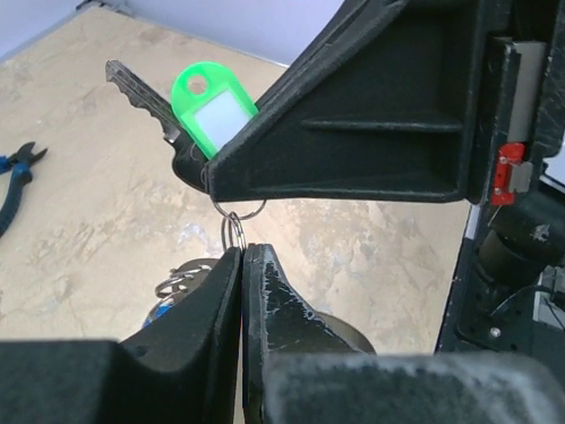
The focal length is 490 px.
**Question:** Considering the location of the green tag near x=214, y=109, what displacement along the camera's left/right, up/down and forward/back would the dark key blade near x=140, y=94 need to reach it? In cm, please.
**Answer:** 2.2 cm right, then 0.4 cm down, then 0.3 cm forward.

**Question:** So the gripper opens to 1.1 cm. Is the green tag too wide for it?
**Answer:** Yep.

